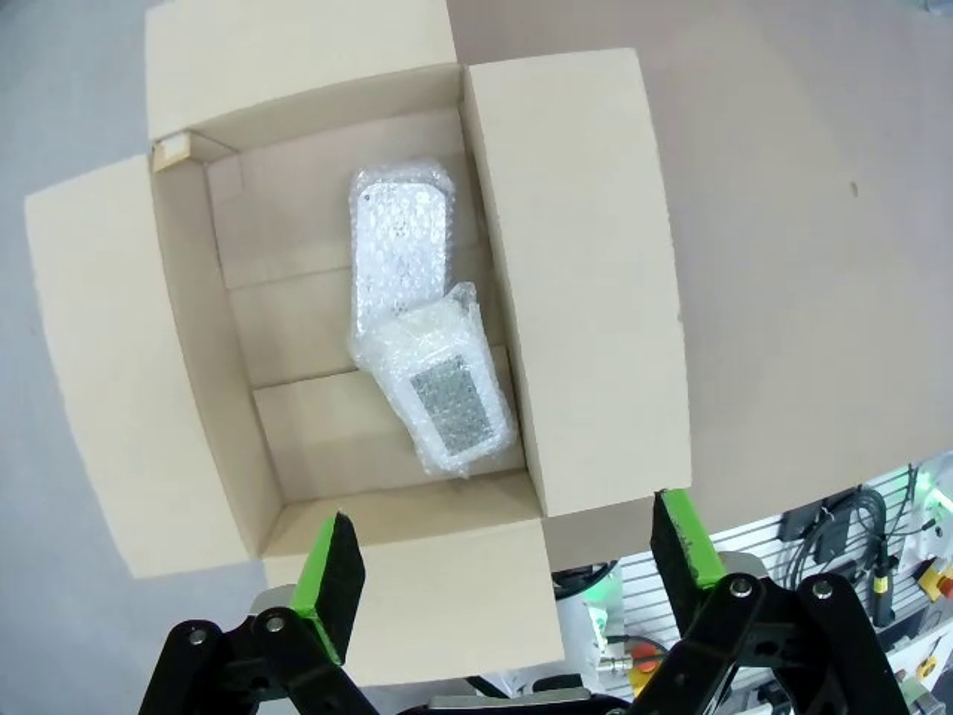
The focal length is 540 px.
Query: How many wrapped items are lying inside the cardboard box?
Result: There are two wrapped items in the box.
Query: Teleop here, how wide is the grey speckled panel near (444, 393) so I can set the jaws? Tell me briefly.
Result: About 4.0 centimetres, judging by the image.
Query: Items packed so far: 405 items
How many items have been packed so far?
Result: So far, 405 items have been packed.
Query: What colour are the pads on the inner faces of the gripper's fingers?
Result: The pads are bright green.
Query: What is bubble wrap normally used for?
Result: Protecting fragile items from knocks
